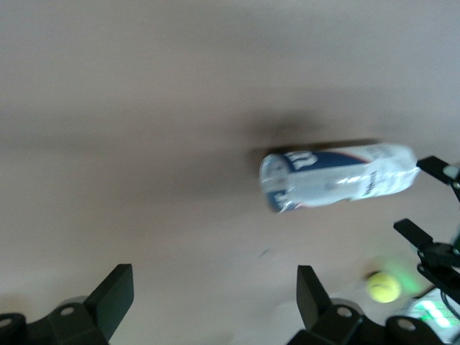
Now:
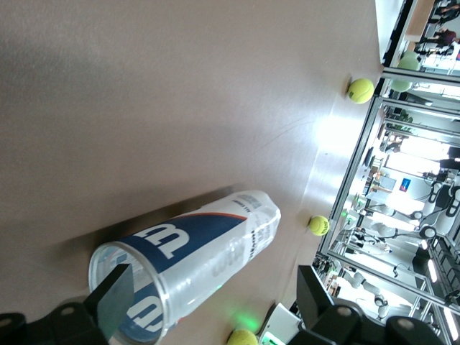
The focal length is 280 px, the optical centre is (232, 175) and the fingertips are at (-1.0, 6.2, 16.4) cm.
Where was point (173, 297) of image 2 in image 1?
[293, 191]
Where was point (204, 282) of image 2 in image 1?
[317, 190]
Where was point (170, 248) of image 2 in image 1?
[300, 164]
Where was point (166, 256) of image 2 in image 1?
[294, 168]
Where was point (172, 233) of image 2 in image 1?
[307, 156]
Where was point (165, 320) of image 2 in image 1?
[287, 201]
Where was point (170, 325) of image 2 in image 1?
[288, 203]
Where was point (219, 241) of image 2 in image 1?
[338, 171]
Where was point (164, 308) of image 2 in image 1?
[287, 195]
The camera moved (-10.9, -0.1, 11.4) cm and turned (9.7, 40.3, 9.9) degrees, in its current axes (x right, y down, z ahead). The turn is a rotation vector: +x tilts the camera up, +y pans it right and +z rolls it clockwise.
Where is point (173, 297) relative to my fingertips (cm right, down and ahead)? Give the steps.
Same point in image 1: (293, 191)
Lens distortion: small
With the camera's turn undone = (293, 191) rotated by (-9.7, -40.3, -9.9) degrees = (90, 253)
Parallax in x = 90 - 173 = -83 px
Pixels from centre = 90 - 232 = -142 px
Depth = (focal length * move right - pixels from centre * move ahead) / parallax = (280 * (-10.9) - (-142) * 11.4) / (-83) = (-3052 - (-1618.8)) / (-83) = -1433.2 / (-83) = 17.3 cm
Right of the camera = (x - centre x) * depth / focal length = (173 - 232) * 17.3 / 280 = -3.6 cm
Down from the camera = (y - centre y) * depth / focal length = (297 - 175) * 17.3 / 280 = 7.5 cm
Offset = (right, down, depth) - fingertips = (-3.6, 7.5, 17.3) - (-1.0, 6.2, 16.4) = (-2.6, 1.3, 0.9) cm
Between the fingers? maybe
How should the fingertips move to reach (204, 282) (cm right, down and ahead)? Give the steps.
Same point in image 1: (317, 190)
Lens distortion: small
With the camera's turn undone = (317, 190) rotated by (-9.7, -40.3, -9.9) degrees = (117, 244)
Parallax in x = 117 - 204 = -87 px
Pixels from centre = 117 - 232 = -115 px
Depth = (focal length * move right - pixels from centre * move ahead) / parallax = (280 * (-10.9) - (-115) * 11.4) / (-87) = (-3052 - (-1311)) / (-87) = -1741 / (-87) = 20.0 cm
Right of the camera = (x - centre x) * depth / focal length = (204 - 232) * 20.0 / 280 = -2.0 cm
Down from the camera = (y - centre y) * depth / focal length = (282 - 175) * 20.0 / 280 = 7.6 cm
Offset = (right, down, depth) - fingertips = (-2.0, 7.6, 20.0) - (-1.0, 6.2, 16.4) = (-1.0, 1.4, 3.6) cm
Between the fingers? no
